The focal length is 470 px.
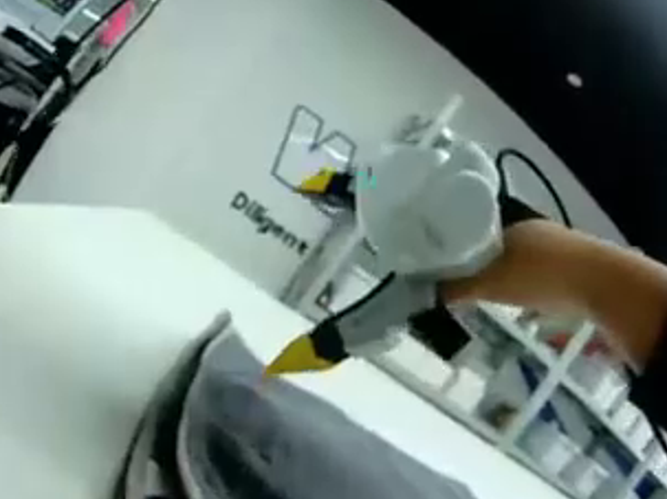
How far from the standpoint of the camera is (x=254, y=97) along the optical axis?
8.674 ft

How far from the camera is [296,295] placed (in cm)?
272.0

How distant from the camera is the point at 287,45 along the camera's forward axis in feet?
8.692

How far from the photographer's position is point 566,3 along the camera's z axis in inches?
80.94

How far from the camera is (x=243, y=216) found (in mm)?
2712

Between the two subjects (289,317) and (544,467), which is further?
(544,467)

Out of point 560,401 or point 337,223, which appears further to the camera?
point 560,401

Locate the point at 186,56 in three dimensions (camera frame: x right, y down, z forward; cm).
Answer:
(-80.5, -111.6, 239.3)

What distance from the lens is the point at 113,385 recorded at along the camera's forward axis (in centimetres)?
22.5

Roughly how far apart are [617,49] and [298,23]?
1867 millimetres

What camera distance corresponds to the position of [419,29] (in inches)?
113.25

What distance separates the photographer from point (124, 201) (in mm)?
2438

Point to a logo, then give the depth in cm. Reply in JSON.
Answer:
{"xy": [298, 159], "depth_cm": 276.2}

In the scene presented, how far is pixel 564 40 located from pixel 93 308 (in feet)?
9.228

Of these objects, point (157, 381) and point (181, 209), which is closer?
point (157, 381)

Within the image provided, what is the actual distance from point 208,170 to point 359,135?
0.939 metres

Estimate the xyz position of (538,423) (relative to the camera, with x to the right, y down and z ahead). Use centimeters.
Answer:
(154.4, 123.9, 306.6)

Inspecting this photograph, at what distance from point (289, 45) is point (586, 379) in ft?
9.504
